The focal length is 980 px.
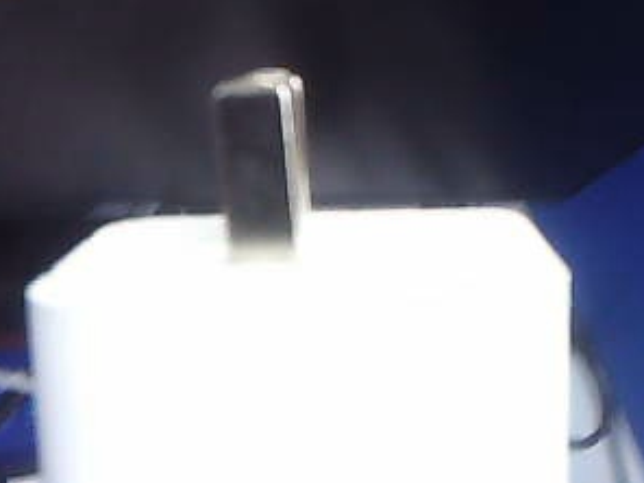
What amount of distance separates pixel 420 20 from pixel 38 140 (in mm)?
147

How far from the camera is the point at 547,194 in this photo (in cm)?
58.8

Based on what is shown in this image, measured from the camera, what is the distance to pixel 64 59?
0.326 meters

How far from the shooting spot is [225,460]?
0.083 m

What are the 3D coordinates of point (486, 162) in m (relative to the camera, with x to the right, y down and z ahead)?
(0.086, -0.041, 0.511)

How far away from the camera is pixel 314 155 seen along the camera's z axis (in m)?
0.446

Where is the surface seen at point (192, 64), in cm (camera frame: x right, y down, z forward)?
(-4.5, -6.2, 34.8)

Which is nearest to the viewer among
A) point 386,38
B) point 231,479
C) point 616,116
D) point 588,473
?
point 231,479

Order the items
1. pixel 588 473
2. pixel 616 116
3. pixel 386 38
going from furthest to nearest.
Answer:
pixel 588 473
pixel 616 116
pixel 386 38

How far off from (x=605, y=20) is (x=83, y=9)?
20.9 cm

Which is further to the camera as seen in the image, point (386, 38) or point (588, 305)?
point (588, 305)

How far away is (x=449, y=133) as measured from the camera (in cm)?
46.0

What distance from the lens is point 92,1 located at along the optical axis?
0.300m

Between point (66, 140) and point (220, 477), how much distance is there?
311mm

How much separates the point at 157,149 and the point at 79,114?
45 millimetres

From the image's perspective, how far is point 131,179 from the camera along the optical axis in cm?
42.2

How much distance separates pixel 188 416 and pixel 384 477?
1.7 centimetres

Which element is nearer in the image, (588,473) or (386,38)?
(386,38)

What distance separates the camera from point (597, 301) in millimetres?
779

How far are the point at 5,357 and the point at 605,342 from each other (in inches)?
18.10

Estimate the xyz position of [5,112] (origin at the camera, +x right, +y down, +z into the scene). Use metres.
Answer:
(-0.107, -0.045, 0.348)

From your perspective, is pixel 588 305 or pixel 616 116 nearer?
pixel 616 116

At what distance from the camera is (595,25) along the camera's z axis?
1.292ft
